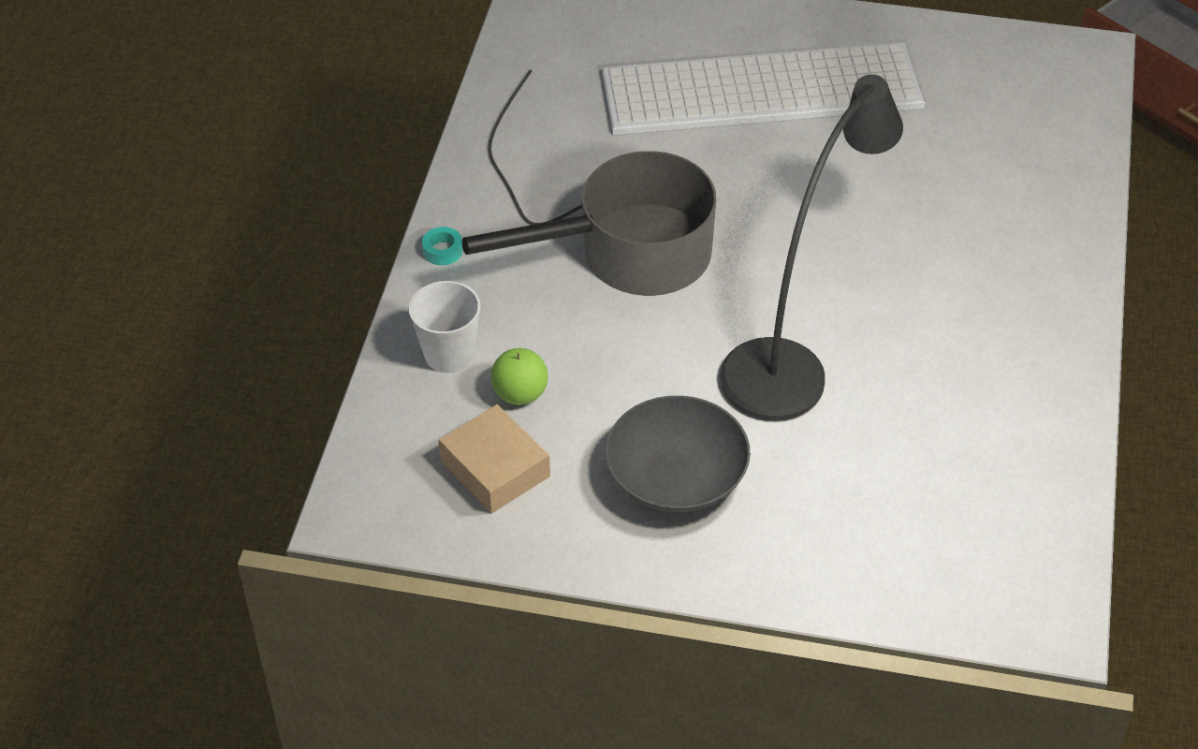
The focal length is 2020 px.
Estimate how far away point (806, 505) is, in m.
2.35
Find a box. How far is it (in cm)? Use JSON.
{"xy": [494, 458], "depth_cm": 234.7}
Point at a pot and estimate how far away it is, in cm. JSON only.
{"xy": [634, 213], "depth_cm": 266.2}
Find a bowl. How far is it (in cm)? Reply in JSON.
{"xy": [678, 453], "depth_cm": 239.6}
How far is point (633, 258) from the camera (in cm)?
252.1
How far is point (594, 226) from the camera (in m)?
2.52
